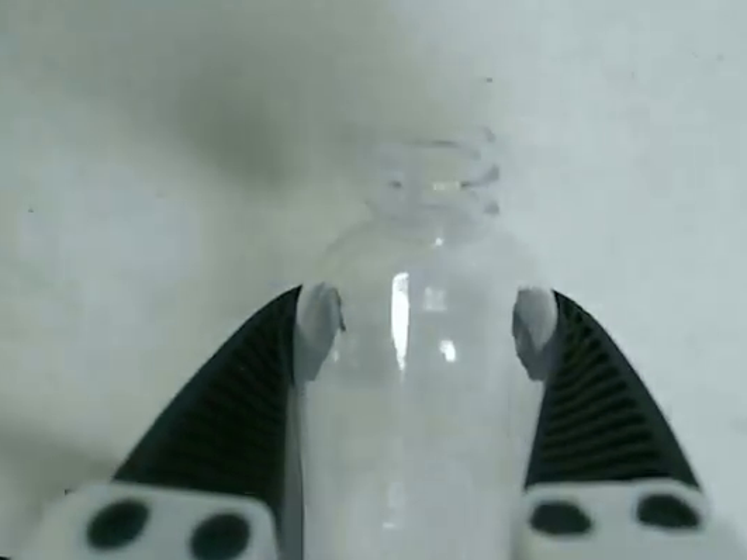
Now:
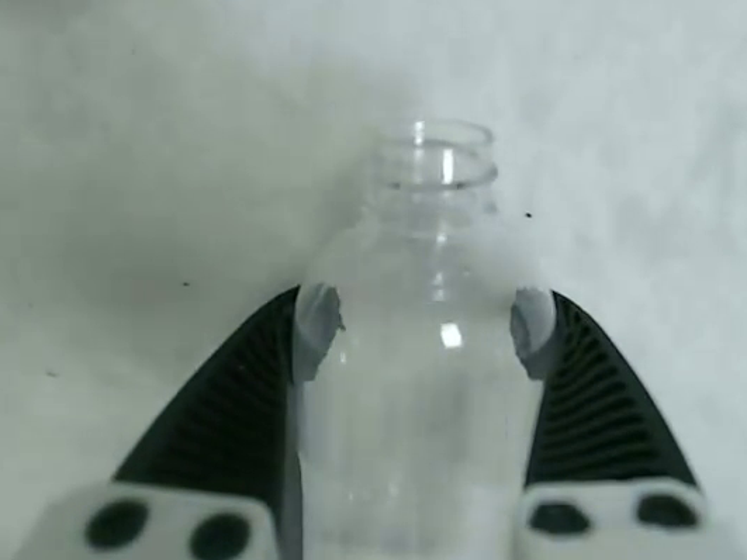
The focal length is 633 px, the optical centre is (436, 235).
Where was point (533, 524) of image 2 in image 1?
on the gripper
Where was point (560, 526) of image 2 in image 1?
on the gripper
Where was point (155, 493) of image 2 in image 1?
on the gripper
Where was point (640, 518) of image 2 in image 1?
on the gripper
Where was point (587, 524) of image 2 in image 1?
on the gripper
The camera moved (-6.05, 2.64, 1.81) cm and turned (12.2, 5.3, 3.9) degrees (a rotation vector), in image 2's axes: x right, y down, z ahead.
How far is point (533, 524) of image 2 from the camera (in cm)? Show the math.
Same point in image 1: it moves with the camera, so can't triangulate
Depth by eye ~ 7.5 cm
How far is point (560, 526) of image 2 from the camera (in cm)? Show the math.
Same point in image 1: it moves with the camera, so can't triangulate
Depth by eye ~ 7.5 cm
